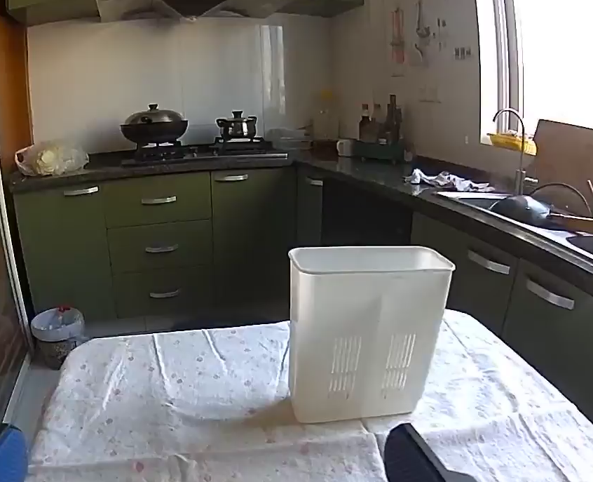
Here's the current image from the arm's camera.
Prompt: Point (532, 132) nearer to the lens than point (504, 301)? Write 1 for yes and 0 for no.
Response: 0

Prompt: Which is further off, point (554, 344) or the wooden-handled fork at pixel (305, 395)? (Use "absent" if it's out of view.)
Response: absent

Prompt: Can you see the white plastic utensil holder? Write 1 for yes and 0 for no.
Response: 1

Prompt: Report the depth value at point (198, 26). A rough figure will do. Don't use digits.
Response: two hundred seventeen centimetres

